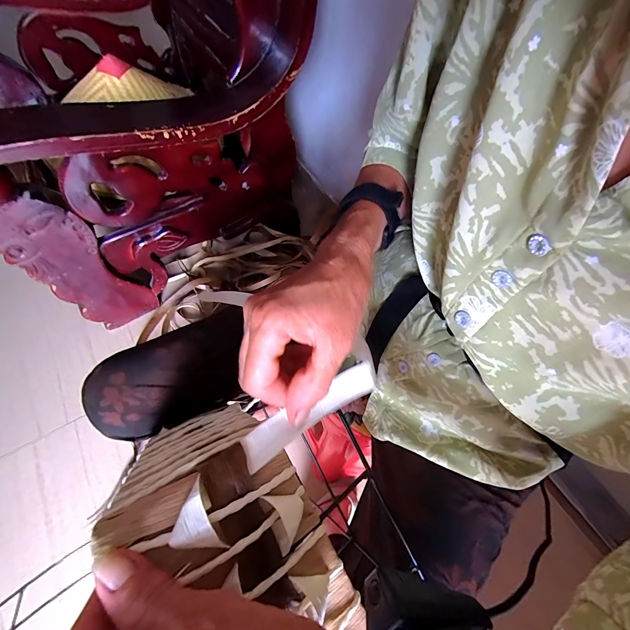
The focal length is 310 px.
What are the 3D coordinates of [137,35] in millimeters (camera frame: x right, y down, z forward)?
(-568, -896, 1004)

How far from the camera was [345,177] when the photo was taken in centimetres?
109.4

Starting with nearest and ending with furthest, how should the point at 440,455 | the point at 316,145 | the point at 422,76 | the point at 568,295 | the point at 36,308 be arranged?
the point at 568,295
the point at 422,76
the point at 440,455
the point at 316,145
the point at 36,308

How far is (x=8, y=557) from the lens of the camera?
67.7cm

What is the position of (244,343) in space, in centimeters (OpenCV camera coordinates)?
(-4.6, 1.8, 20.3)

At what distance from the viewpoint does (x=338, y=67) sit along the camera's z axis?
2.665ft

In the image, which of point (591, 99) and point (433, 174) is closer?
point (591, 99)

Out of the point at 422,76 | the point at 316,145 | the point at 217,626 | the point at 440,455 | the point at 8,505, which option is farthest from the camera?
the point at 316,145

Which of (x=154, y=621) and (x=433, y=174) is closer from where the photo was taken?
(x=154, y=621)

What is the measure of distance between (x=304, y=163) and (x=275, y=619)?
3.529 ft

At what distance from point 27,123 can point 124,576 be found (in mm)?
680

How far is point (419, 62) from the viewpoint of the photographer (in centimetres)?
22.2

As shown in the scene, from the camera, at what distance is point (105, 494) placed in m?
0.73

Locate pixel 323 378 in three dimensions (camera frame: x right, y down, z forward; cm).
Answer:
(0.5, 3.9, 19.4)

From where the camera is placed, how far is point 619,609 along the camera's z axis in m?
0.17

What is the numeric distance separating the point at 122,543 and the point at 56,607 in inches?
31.92

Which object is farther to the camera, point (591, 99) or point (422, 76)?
point (422, 76)

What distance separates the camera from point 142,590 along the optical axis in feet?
0.44

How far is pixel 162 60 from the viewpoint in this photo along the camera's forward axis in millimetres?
1083

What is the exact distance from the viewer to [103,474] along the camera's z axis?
753mm

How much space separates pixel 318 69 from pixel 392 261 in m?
0.71

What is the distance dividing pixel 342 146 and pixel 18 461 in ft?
4.03

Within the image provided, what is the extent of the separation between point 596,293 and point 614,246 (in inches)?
1.00
